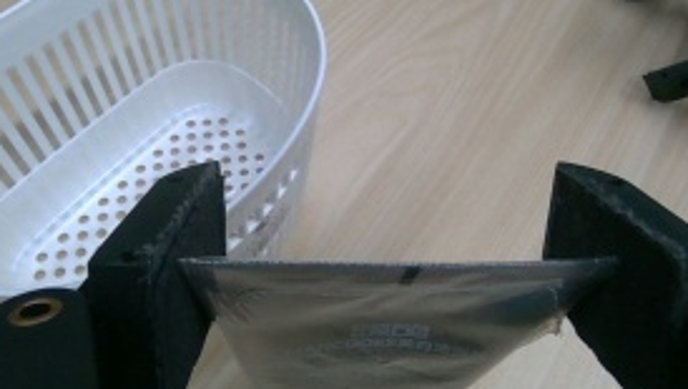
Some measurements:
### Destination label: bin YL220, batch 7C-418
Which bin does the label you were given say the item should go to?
Bin YL220

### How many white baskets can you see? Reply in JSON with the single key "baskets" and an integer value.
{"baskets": 1}

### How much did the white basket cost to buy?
Can't tell from the photo

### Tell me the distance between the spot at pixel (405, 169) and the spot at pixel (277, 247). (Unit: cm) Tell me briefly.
8.8 cm

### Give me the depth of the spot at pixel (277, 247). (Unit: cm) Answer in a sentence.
The camera is 23.7 cm from the spot at pixel (277, 247).

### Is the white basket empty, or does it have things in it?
It's empty

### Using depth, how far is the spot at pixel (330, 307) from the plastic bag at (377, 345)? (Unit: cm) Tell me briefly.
roughly 1.2 cm

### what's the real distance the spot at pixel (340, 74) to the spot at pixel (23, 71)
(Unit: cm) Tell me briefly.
~16.9 cm

